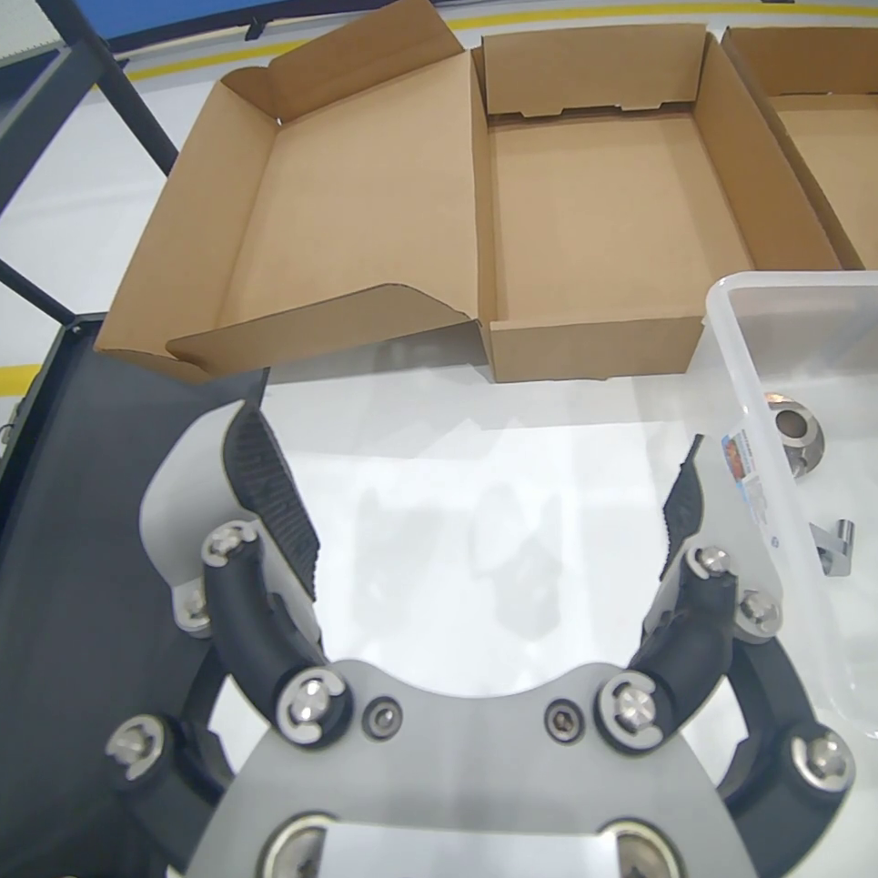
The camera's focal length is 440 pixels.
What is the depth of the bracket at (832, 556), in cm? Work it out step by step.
Real span ≈ 2.6 cm
Endpoints: (832, 528), (832, 576)
Span in pixels = 576 - 528 = 48 px
Depth = focal length * real span / span in pixels = 440 * 2.6 / 48 = 23.8 cm
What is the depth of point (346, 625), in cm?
25.1
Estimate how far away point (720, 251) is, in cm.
32.7
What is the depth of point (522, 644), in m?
0.24
